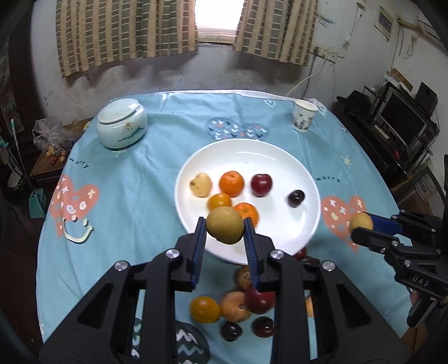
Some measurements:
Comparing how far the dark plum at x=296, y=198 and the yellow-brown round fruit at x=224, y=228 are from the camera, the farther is the dark plum.
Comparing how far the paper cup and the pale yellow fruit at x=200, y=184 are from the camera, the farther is the paper cup.
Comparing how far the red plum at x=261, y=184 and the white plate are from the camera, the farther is the white plate.
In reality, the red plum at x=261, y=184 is 38 mm wide.
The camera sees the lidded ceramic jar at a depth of 313 mm.
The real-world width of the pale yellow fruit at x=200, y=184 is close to 38 mm.
